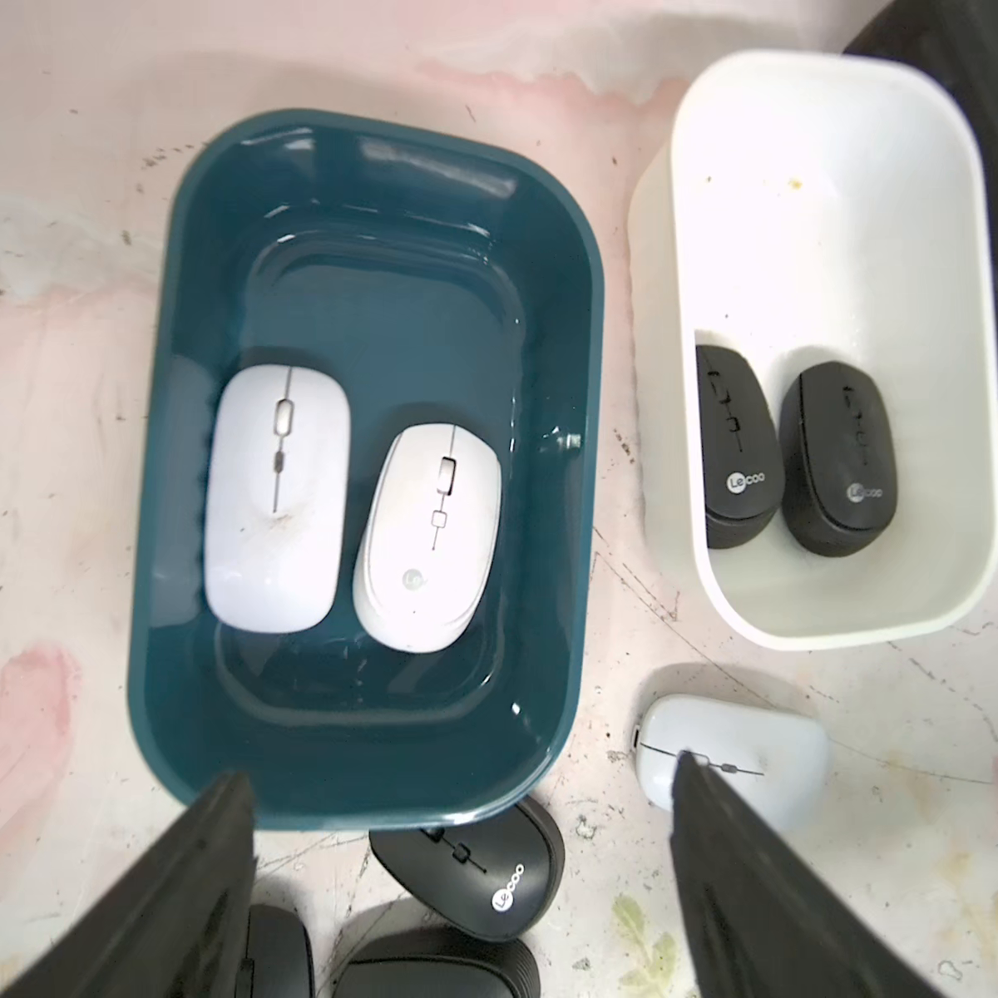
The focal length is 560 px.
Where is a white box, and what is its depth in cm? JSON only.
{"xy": [827, 173], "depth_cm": 31.2}
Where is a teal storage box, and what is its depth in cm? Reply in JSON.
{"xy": [163, 433], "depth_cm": 19.6}
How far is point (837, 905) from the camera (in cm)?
6.6
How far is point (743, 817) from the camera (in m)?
0.08
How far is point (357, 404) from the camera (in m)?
0.27
